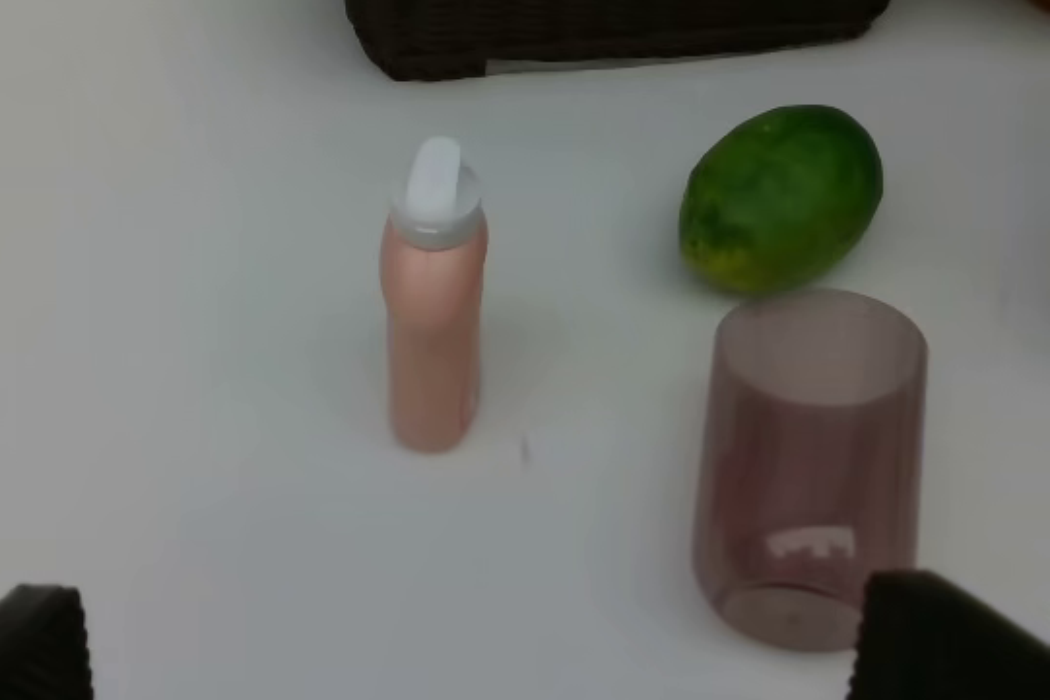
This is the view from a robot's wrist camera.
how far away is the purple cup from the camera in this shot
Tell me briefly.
The camera sees the purple cup at a depth of 337 millimeters.
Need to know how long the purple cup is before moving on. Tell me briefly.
The real-world length of the purple cup comes to approximately 109 millimeters.
